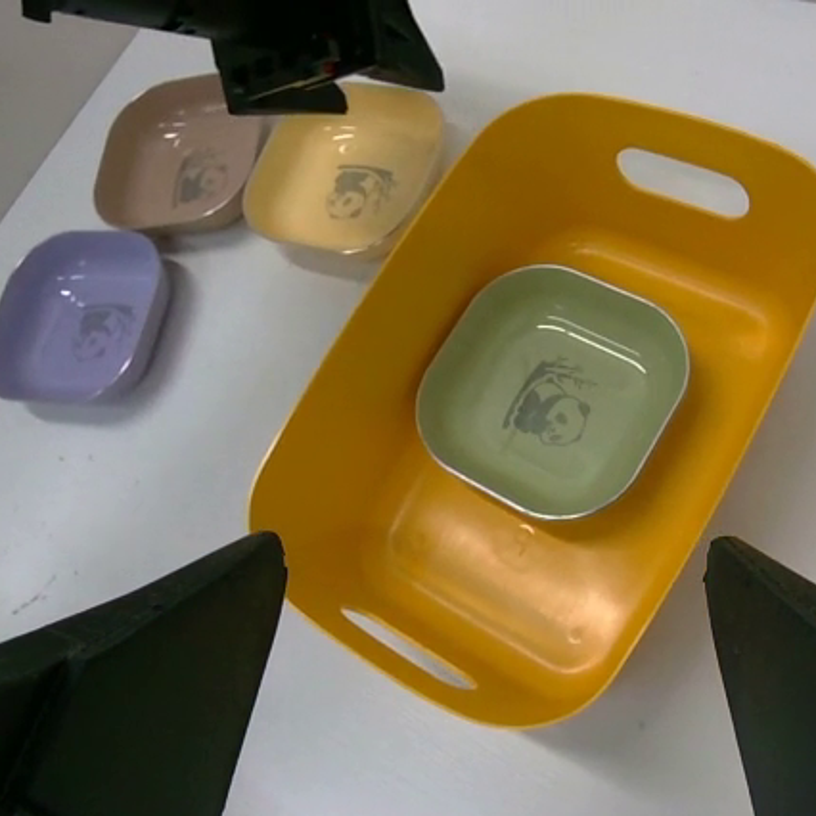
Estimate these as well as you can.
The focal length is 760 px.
Which object is physically narrower, the green plate seen at (x=552, y=391) or the yellow bin seen at (x=506, y=613)?
1. the green plate
2. the yellow bin
Answer: 1. the green plate
Picture-wise, is the yellow bin seen at (x=506, y=613) up or down from the green plate seen at (x=552, y=391)?
1. down
2. up
Answer: 1. down
